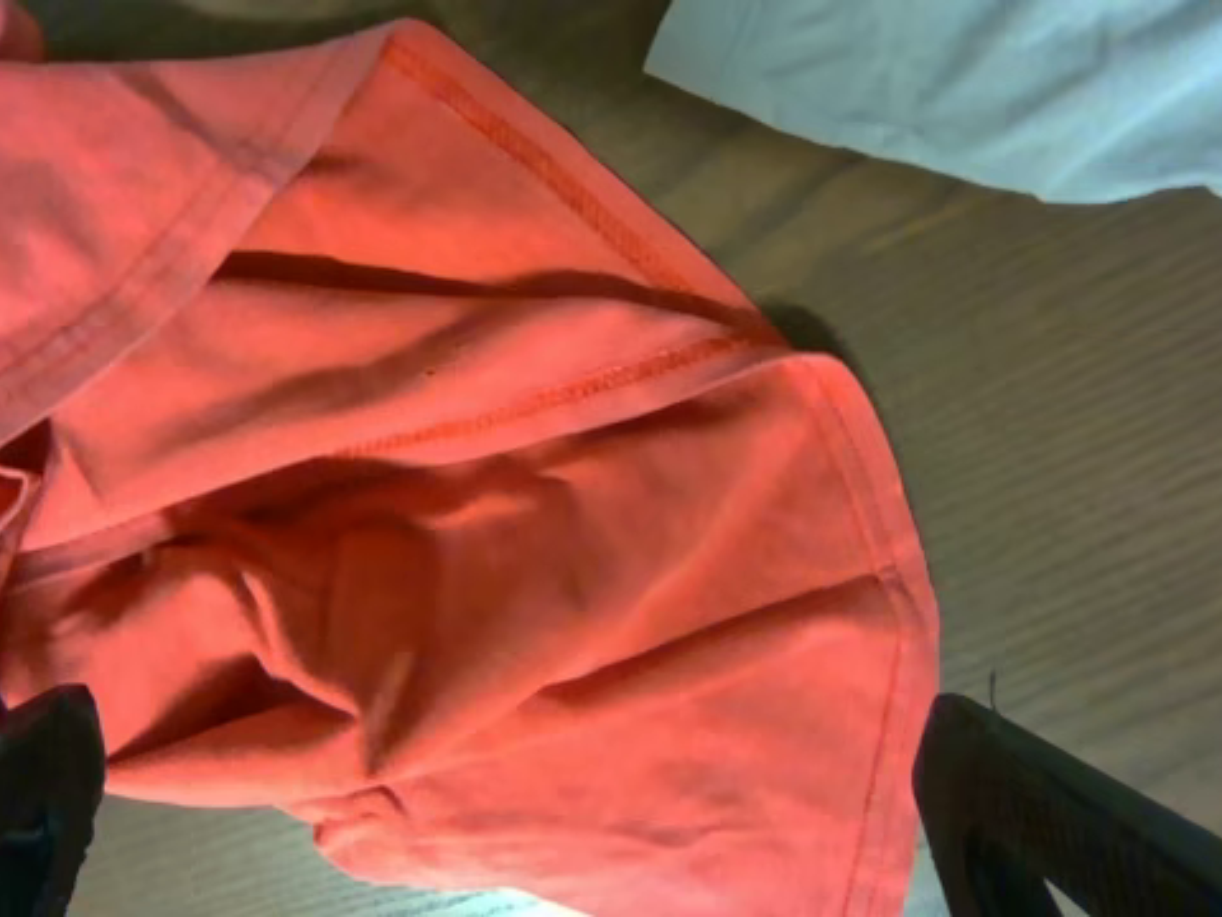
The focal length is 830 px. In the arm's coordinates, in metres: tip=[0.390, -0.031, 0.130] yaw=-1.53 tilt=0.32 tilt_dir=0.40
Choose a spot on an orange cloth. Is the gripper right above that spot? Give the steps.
Orange cloth: at (253, 411)
Where the gripper would land: (566, 532)
Offset right in the picture: about -0.076 m
Offset up in the picture: about 0.032 m
Picture right, in the arm's axes = (cos(yaw), sin(yaw)) = (cos(-1.53), sin(-1.53)) = (0.041, -0.999)
Picture up, in the arm's axes = (-sin(yaw), cos(yaw)) = (0.999, 0.041)
Move = offset right * picture right + offset up * picture up = -0.076 * (0.041, -0.999) + 0.032 * (0.999, 0.041) = (0.029, 0.077) m
Target = tip + move = (0.390, -0.031) + (0.029, 0.077) = (0.419, 0.046) m
Length of the move = sqrt(0.029^2 + 0.077^2) = 0.082 m
Lined up (within 0.02 m)? 0.082 >= 0.02, so no
